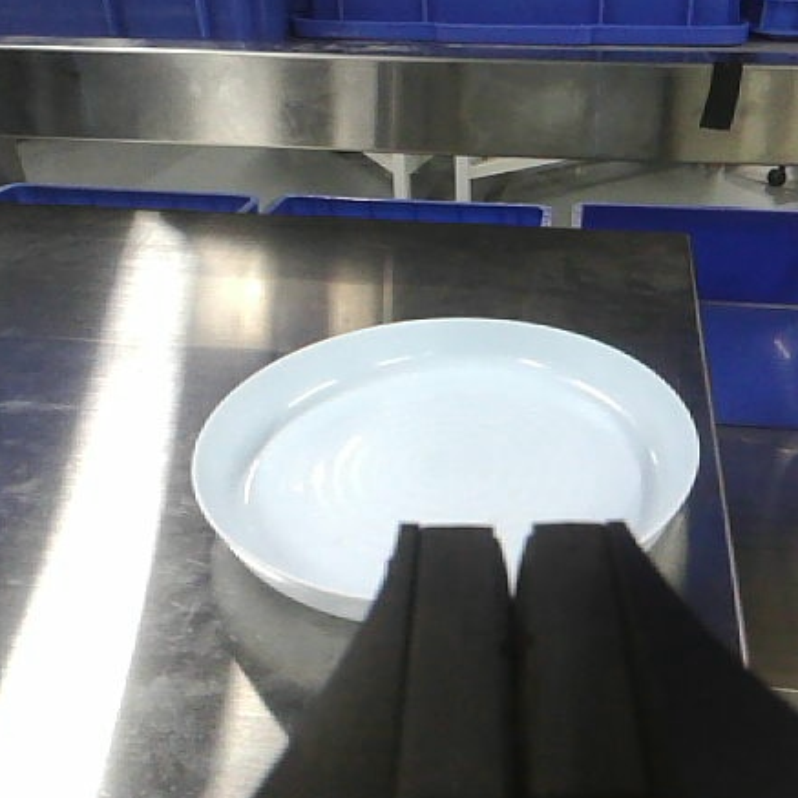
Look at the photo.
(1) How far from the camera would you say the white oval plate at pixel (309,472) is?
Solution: The white oval plate at pixel (309,472) has a depth from the camera of 34.2 centimeters.
